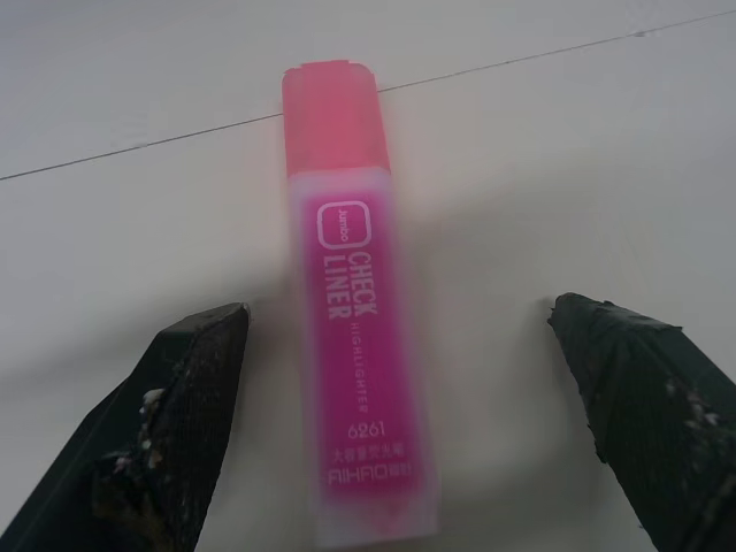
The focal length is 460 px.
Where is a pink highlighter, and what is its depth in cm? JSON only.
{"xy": [374, 480], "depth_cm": 7.9}
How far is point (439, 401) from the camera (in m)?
0.098
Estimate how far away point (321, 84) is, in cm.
11.2
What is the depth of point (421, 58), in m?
0.139
